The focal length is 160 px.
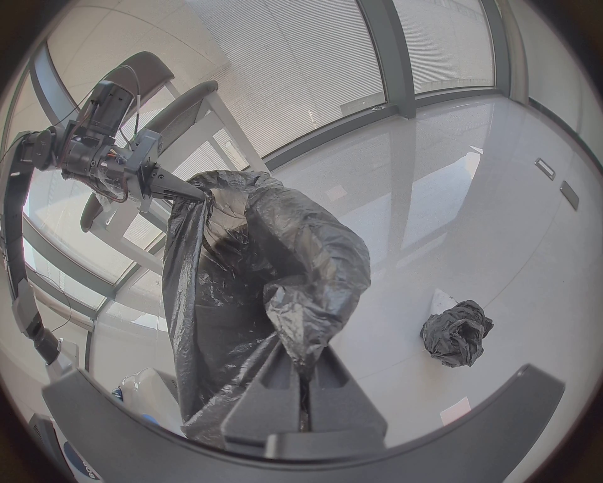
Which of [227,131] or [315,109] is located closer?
[227,131]

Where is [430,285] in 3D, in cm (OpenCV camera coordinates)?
(27.7, 9.4, 28.6)

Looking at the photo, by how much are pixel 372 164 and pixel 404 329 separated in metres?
0.549

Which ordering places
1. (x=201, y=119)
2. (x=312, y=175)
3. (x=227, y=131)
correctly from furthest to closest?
1. (x=312, y=175)
2. (x=227, y=131)
3. (x=201, y=119)

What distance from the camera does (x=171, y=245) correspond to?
6.32 inches

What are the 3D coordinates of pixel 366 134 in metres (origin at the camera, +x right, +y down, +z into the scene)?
(0.319, -0.530, 0.683)

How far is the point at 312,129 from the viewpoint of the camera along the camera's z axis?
768 millimetres

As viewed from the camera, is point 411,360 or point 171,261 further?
point 411,360

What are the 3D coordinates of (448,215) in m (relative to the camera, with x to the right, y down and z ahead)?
(0.388, -0.070, 0.337)

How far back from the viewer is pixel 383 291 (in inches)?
12.92

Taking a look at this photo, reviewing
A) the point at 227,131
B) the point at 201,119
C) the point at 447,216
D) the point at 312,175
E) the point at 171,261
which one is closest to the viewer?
the point at 171,261

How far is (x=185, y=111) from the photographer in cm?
19.3

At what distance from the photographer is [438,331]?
16.3cm

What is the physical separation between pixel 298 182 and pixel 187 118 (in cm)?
50.4

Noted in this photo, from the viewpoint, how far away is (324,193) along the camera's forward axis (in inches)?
22.35

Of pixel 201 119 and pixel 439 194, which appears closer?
pixel 201 119

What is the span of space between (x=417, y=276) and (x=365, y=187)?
326 millimetres

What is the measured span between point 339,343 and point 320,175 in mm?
591

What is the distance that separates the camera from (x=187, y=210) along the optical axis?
0.593ft

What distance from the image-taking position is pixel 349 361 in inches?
11.12

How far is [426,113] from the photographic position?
60.9 cm

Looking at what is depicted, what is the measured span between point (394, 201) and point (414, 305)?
29.4cm

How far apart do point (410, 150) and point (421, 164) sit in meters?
0.100
